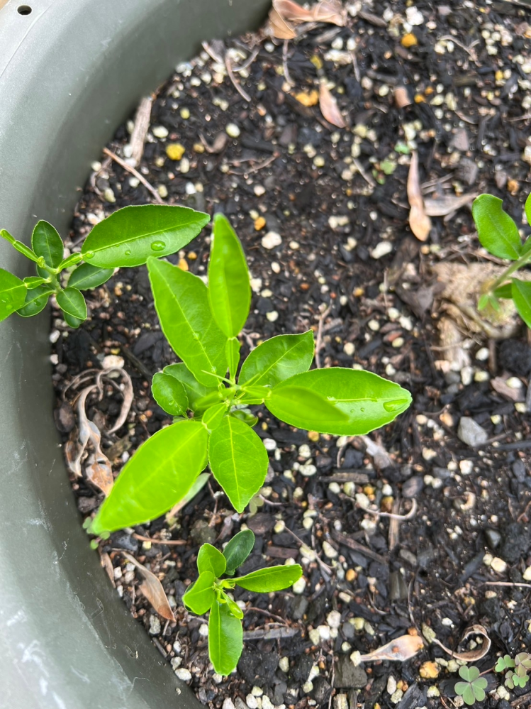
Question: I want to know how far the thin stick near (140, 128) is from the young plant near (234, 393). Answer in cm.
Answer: Around 16.2 cm.

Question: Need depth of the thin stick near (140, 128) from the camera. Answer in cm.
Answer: Maybe 34.8 cm.

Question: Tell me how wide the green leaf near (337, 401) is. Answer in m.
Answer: About 0.022 m across.

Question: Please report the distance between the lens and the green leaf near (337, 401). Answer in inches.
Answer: I'd say 9.5 in.

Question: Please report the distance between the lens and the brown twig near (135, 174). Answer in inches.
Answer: I'd say 13.6 in.

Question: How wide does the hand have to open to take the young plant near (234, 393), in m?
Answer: Somewhere near 0.095 m.

